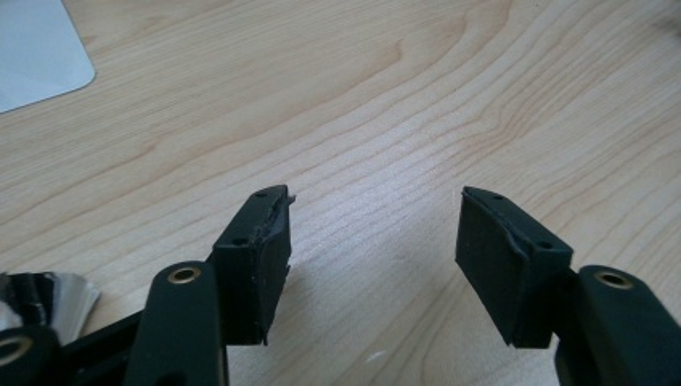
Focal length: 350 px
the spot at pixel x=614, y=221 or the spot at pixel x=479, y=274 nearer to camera the spot at pixel x=479, y=274
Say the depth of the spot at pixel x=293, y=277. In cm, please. roughly 11.2cm
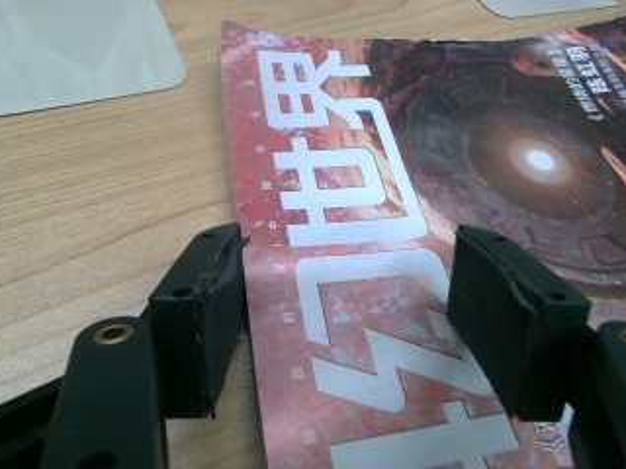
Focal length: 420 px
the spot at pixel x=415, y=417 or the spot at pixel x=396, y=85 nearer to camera the spot at pixel x=415, y=417
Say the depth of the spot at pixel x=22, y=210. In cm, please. roughly 11.3cm
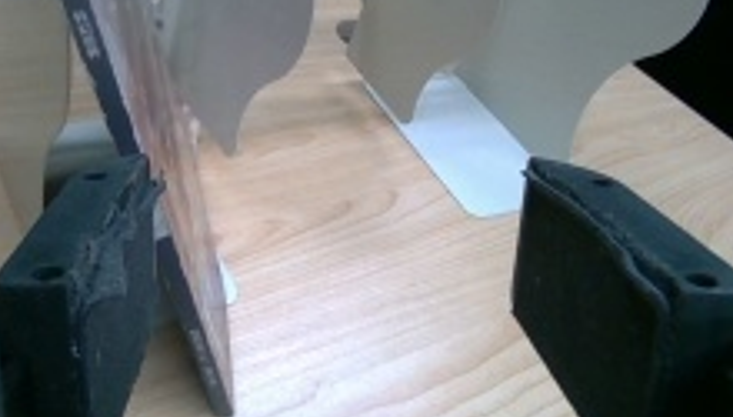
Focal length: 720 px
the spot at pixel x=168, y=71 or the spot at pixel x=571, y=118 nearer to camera the spot at pixel x=168, y=71
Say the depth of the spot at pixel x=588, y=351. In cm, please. roughly 8.8cm
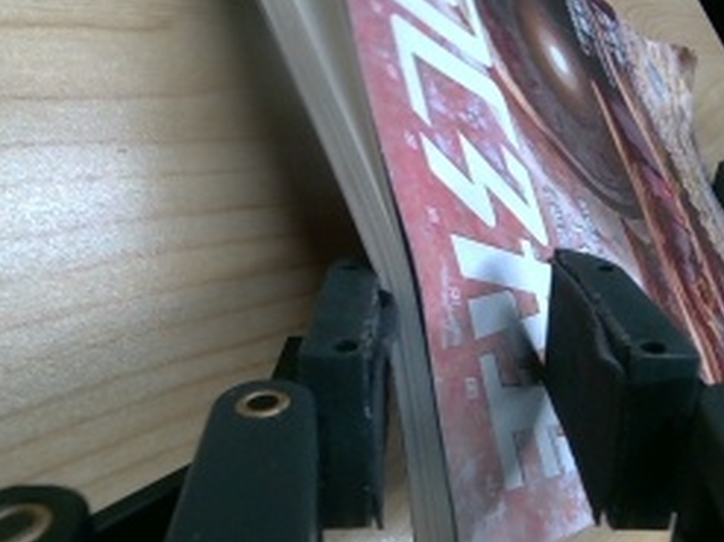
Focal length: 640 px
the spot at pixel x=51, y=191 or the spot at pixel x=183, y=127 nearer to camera the spot at pixel x=51, y=191
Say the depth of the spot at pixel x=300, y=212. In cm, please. roughly 13.8cm
